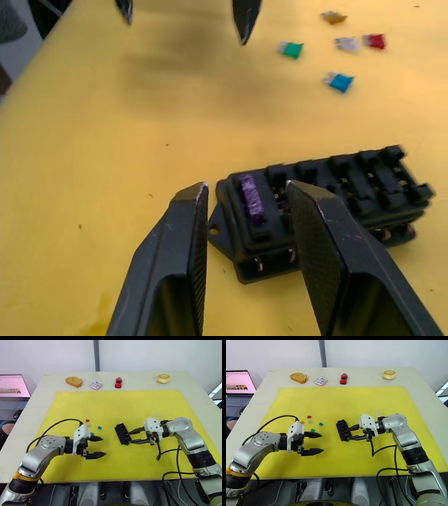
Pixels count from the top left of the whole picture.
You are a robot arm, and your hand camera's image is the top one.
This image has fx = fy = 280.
> How much distance separates the camera from the point at column 294, row 212?
(A) 97 mm
(B) 173 mm
(A)
> How far does the purple fuse at column 250, row 198 lie from the point of view of this shot?
(A) 293 mm
(B) 192 mm
(C) 82 mm
(D) 125 mm
(D)
> Depth reading at the point at column 394, row 207?
(A) 128 mm
(B) 180 mm
(C) 91 mm
(D) 252 mm
(A)
> Depth reading at the point at column 164, row 81?
(A) 195 mm
(B) 62 mm
(C) 134 mm
(D) 91 mm
(A)
